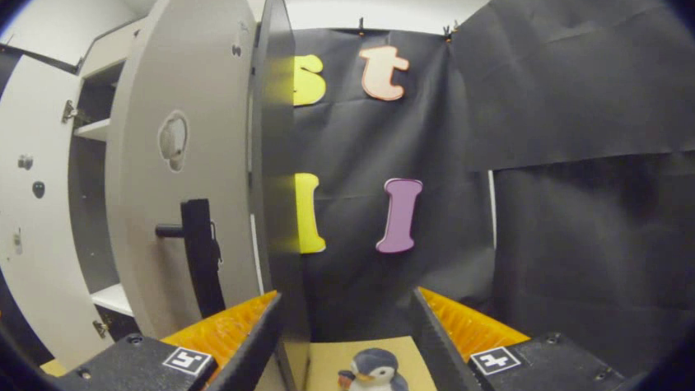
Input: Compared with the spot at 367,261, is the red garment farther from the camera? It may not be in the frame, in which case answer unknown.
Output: unknown
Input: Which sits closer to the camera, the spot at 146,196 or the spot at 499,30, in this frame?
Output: The spot at 146,196
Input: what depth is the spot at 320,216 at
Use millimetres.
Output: 863 millimeters
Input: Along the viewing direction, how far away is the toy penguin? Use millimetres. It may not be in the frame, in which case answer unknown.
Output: 402 millimeters
